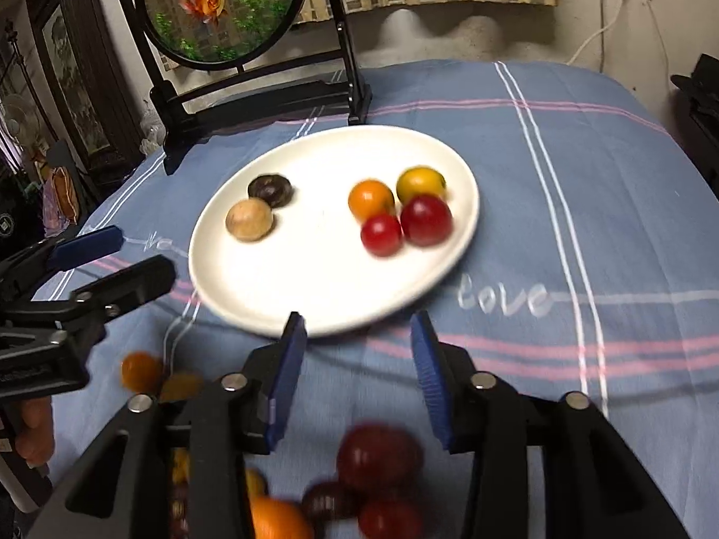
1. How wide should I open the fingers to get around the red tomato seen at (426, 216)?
approximately 3.6 centimetres
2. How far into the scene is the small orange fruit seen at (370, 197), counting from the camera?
approximately 25.4 centimetres
